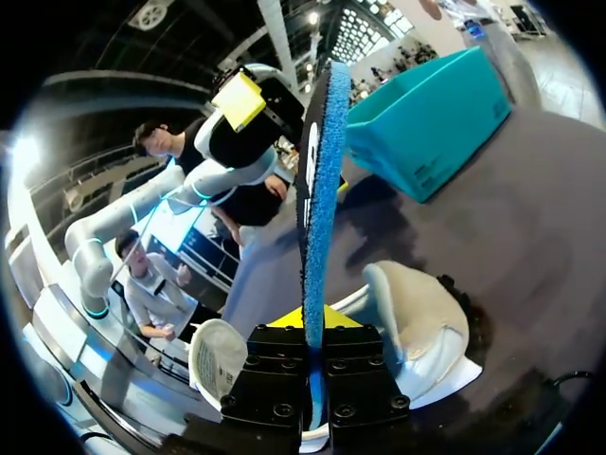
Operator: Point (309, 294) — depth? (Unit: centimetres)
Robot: Roughly 6.7cm from the viewpoint.
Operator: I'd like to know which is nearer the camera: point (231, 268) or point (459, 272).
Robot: Point (459, 272) is closest.
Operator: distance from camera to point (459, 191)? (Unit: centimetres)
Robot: 21.4cm.
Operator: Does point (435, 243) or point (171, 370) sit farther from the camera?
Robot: My answer is point (171, 370).
